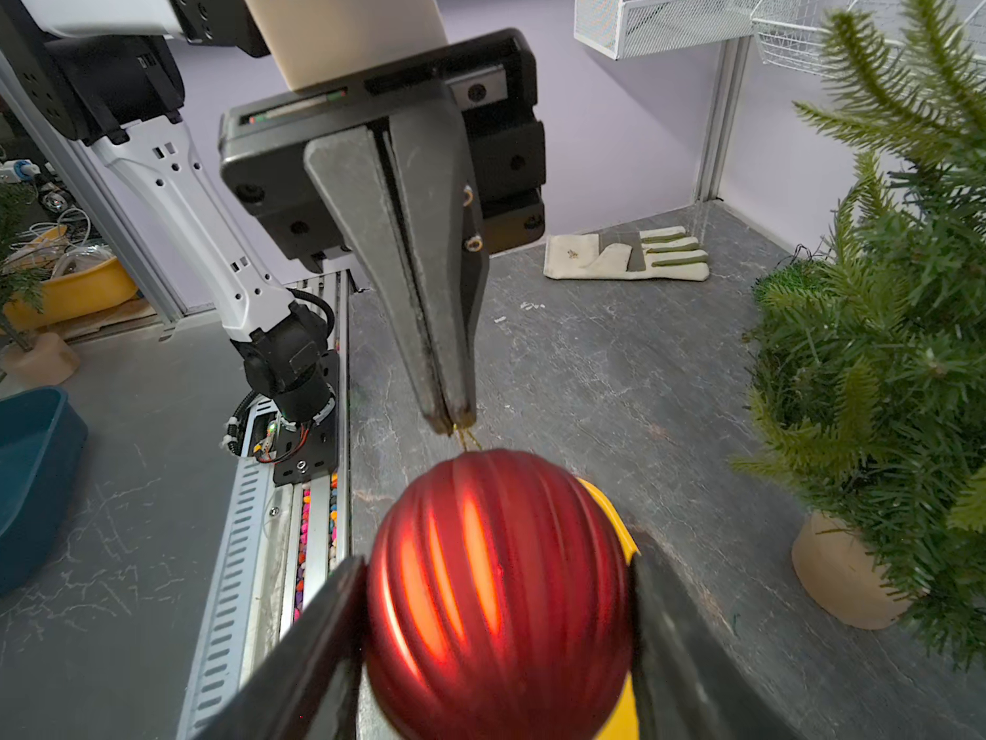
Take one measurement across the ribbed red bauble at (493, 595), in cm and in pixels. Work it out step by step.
Actual size: about 4.6 cm
Edges: (368, 595), (627, 595)
Size in the image = 627 - 368 = 259 px
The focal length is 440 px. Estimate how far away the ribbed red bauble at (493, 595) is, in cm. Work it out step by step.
Distance from the camera = focal length * actual size / size in the image = 440 * 4.6 / 259 = 7.8 cm
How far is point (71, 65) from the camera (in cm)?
31.2
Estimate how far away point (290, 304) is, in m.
0.476
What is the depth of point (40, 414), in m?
0.583
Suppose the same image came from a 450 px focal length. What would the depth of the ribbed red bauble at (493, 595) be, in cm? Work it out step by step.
Distance from the camera = focal length * actual size / size in the image = 450 * 4.6 / 259 = 8.0 cm
